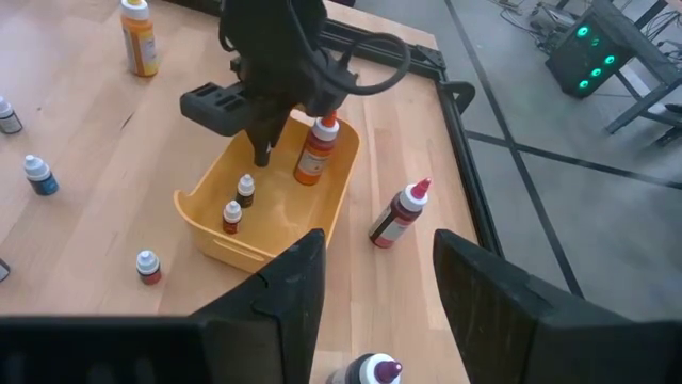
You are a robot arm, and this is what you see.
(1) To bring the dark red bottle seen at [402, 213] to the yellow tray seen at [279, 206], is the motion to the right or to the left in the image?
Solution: left
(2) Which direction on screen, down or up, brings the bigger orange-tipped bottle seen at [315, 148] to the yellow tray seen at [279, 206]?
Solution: down
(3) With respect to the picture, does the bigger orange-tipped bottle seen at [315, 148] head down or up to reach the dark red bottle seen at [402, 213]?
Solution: down
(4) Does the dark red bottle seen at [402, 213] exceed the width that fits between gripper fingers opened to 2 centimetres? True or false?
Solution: true
